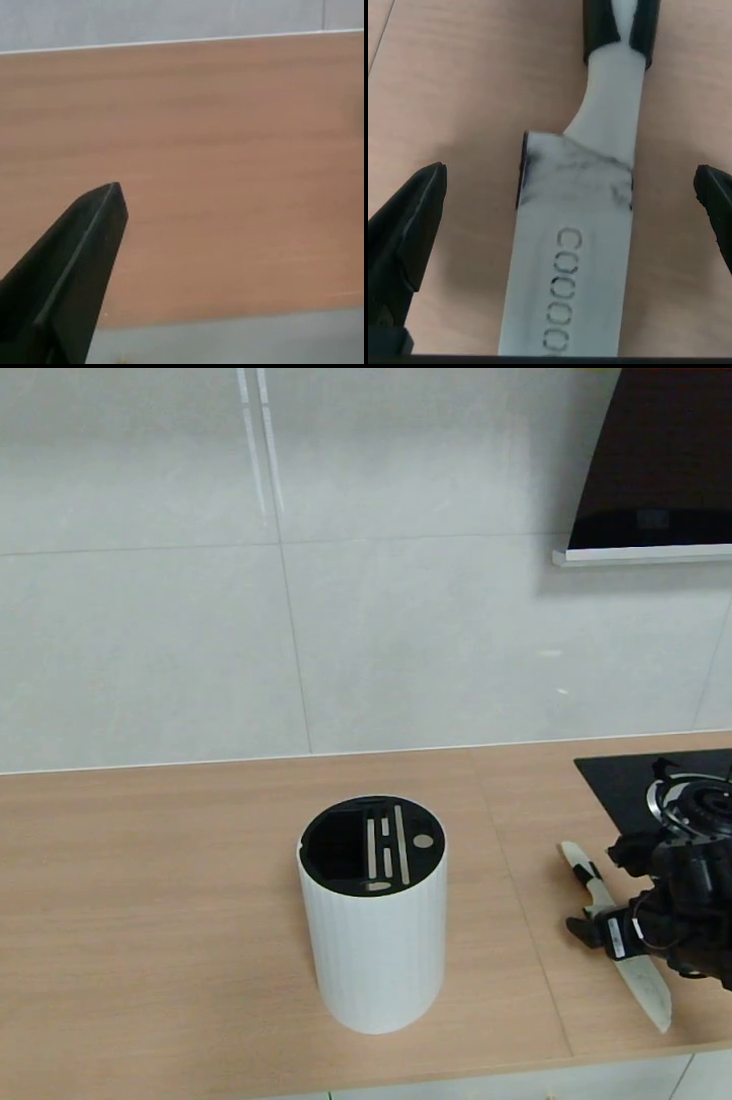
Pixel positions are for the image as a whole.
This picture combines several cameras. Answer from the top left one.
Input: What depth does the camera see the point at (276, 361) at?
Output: 15.9 inches
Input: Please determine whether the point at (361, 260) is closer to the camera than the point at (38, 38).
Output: Yes
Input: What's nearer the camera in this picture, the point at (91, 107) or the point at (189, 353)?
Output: The point at (189, 353)
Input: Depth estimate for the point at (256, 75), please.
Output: 27.1 inches
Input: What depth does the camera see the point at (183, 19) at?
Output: 32.0 inches
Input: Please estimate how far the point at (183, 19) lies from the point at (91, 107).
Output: 10.1 inches
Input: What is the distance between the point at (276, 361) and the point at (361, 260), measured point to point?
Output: 4.7 inches
